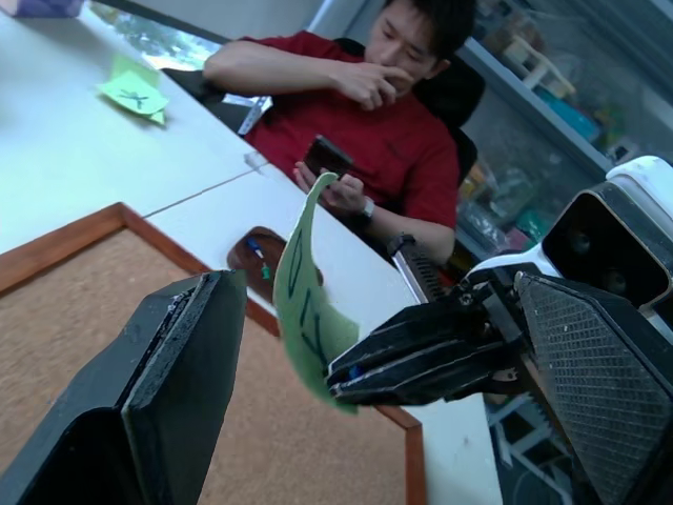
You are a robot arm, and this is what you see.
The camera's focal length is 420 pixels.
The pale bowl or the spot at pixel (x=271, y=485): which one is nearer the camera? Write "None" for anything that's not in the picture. None
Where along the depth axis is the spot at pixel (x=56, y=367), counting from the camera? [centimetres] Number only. 20
